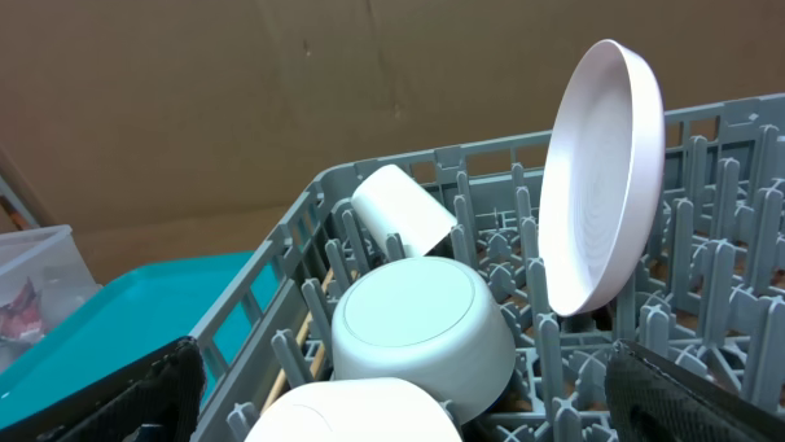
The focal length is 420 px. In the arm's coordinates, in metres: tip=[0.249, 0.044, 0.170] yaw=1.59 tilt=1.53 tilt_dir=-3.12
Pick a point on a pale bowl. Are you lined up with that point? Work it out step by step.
Pale bowl: pixel (420, 332)
Where the gripper would land if lowered straight down: below the image
Error right in the image ~ -0.010 m
Error up in the image ~ 0.099 m
Image right, in the arm's axes = (cos(yaw), sin(yaw)) = (cos(1.59), sin(1.59)) = (-0.019, 1.000)
Image up, in the arm's axes = (-sin(yaw), cos(yaw)) = (-1.000, -0.019)
Move = error right * image right + error up * image up = -0.010 * (-0.019, 1.000) + 0.099 * (-1.000, -0.019) = (-0.099, -0.012) m
Target = tip + move = (0.249, 0.044) + (-0.099, -0.012) = (0.150, 0.032) m
Distance to move = sqrt((-0.099)**2 + (-0.012)**2) = 0.100 m
Lined up (within 0.02 m)? 0.100 >= 0.02, so no
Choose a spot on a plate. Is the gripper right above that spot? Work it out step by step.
Plate: pixel (600, 183)
Where the gripper would land if lowered straight down: below the image
Error right in the image ~ 0.125 m
Error up in the image ~ 0.202 m
Image right, in the arm's axes = (cos(yaw), sin(yaw)) = (cos(1.59), sin(1.59)) = (-0.019, 1.000)
Image up, in the arm's axes = (-sin(yaw), cos(yaw)) = (-1.000, -0.019)
Move = error right * image right + error up * image up = 0.125 * (-0.019, 1.000) + 0.202 * (-1.000, -0.019) = (-0.204, 0.121) m
Target = tip + move = (0.249, 0.044) + (-0.204, 0.121) = (0.045, 0.165) m
Distance to move = sqrt((-0.204)**2 + 0.121**2) = 0.237 m
Lined up (within 0.02 m)? 0.237 >= 0.02, so no
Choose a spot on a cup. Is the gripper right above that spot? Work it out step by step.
Cup: pixel (400, 209)
Where the gripper would land if lowered straight down: below the image
Error right in the image ~ -0.023 m
Error up in the image ~ 0.261 m
Image right, in the arm's axes = (cos(yaw), sin(yaw)) = (cos(1.59), sin(1.59)) = (-0.019, 1.000)
Image up, in the arm's axes = (-sin(yaw), cos(yaw)) = (-1.000, -0.019)
Move = error right * image right + error up * image up = -0.023 * (-0.019, 1.000) + 0.261 * (-1.000, -0.019) = (-0.261, -0.028) m
Target = tip + move = (0.249, 0.044) + (-0.261, -0.028) = (-0.012, 0.016) m
Distance to move = sqrt((-0.261)**2 + (-0.028)**2) = 0.262 m
Lined up (within 0.02 m)? 0.262 >= 0.02, so no
